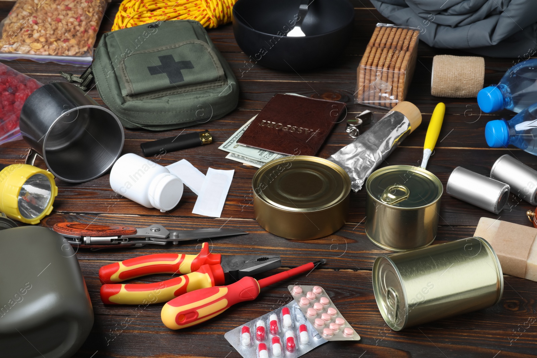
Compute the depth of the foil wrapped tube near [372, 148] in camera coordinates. 82.5 centimetres
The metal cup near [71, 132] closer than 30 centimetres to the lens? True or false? False
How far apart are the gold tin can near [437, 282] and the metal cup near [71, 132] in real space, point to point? 44.2 centimetres
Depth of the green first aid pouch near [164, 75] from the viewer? 89.7 centimetres
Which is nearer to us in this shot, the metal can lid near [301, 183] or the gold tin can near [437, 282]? The gold tin can
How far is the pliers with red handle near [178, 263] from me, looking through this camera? 69.5 centimetres
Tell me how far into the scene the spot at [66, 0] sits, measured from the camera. 110.9 centimetres
